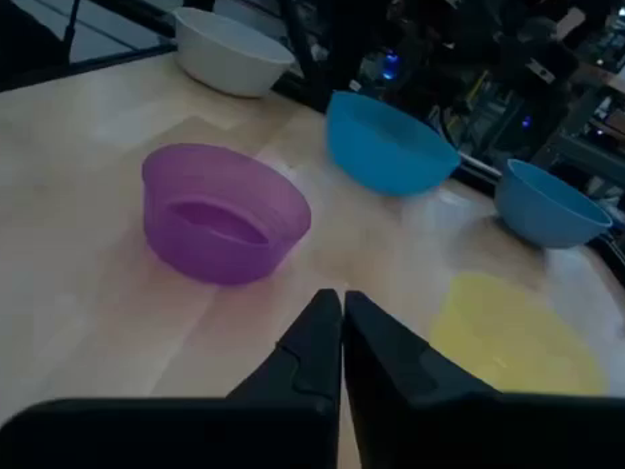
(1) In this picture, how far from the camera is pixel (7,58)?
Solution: The camera is 0.395 m from pixel (7,58).
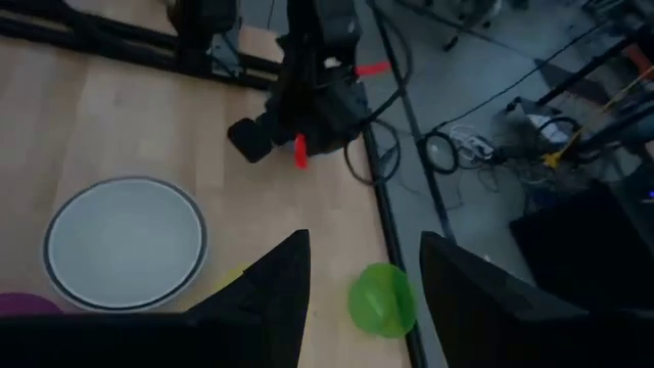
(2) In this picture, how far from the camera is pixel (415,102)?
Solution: The camera is 2.179 m from pixel (415,102).
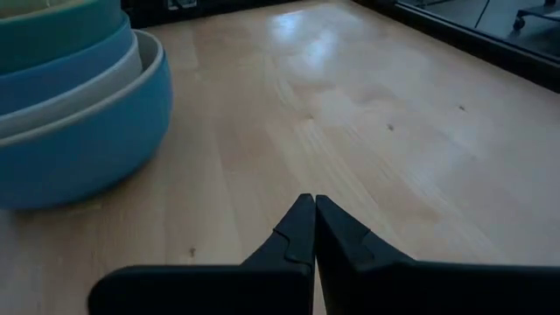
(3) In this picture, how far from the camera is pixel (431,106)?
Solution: The camera is 0.252 m from pixel (431,106).
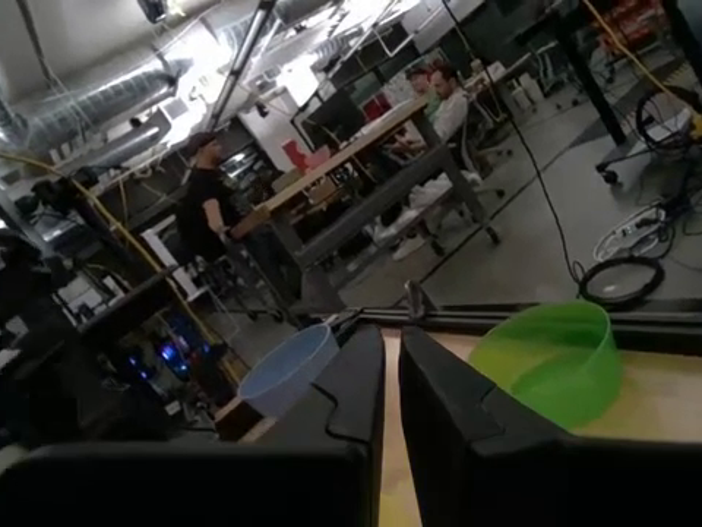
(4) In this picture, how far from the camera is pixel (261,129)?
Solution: The camera is 5.016 m from pixel (261,129).
